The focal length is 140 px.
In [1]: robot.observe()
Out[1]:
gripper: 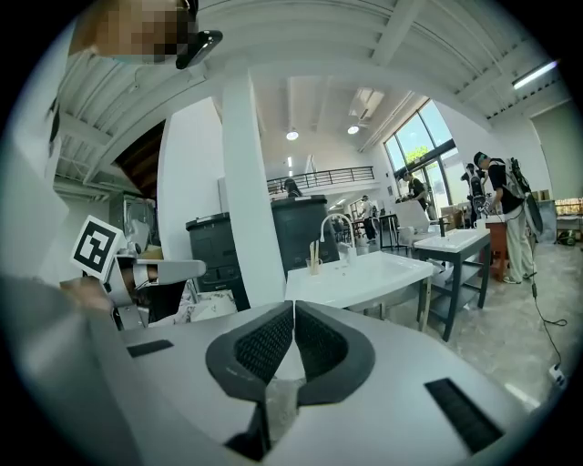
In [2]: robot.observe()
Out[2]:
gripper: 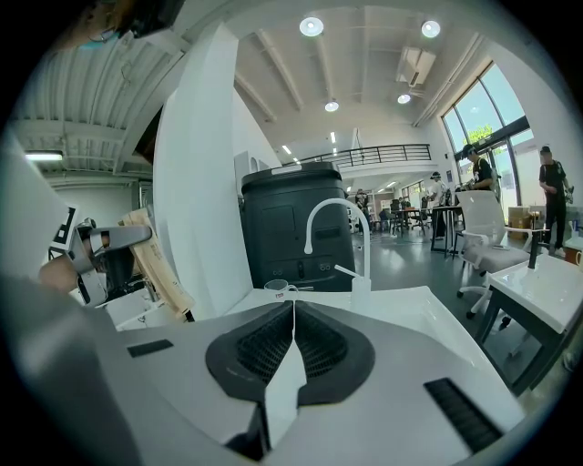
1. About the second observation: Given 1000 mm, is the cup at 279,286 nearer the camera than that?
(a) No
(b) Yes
b
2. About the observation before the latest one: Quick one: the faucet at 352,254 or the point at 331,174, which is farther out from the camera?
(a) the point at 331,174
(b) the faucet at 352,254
a
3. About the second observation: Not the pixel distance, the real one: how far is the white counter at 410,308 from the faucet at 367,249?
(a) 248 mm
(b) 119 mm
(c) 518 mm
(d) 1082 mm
a
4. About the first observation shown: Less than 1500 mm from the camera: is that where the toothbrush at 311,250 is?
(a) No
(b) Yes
b
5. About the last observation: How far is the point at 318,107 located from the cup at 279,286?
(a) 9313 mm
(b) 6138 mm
b
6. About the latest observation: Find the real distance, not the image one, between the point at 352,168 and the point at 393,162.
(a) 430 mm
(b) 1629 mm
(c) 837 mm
b
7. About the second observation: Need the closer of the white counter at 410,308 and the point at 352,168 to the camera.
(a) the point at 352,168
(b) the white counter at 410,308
b
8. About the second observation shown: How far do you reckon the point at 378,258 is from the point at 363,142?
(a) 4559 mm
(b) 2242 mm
a
